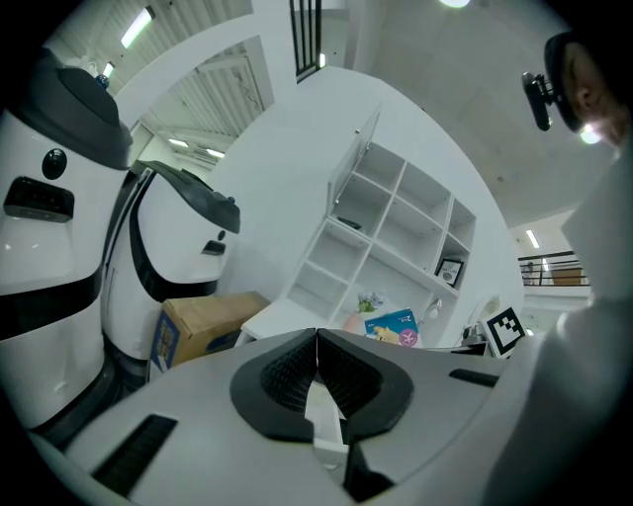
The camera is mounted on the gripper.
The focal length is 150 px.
(1) distance camera pixel (283,130)
Solution: 1.101 m
(2) Would pixel (295,173) be more than 0.51 m from the camera in this shot?
Solution: yes
(3) how far away is pixel (243,179) from the camera in this shot
Solution: 1.049 m
